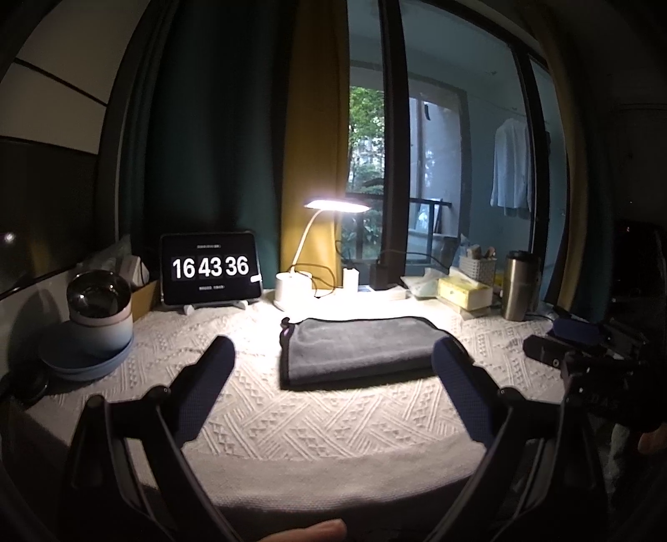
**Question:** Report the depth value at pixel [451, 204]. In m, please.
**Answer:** 2.420 meters.

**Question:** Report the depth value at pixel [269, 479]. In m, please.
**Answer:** 0.172 meters.

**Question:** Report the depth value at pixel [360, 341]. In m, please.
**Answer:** 0.441 meters.

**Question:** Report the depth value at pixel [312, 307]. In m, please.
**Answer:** 0.611 meters.

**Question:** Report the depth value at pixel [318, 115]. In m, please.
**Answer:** 0.562 meters.

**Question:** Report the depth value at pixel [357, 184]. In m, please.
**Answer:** 0.929 meters.

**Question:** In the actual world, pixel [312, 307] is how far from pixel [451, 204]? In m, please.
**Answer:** Close to 2.359 meters.

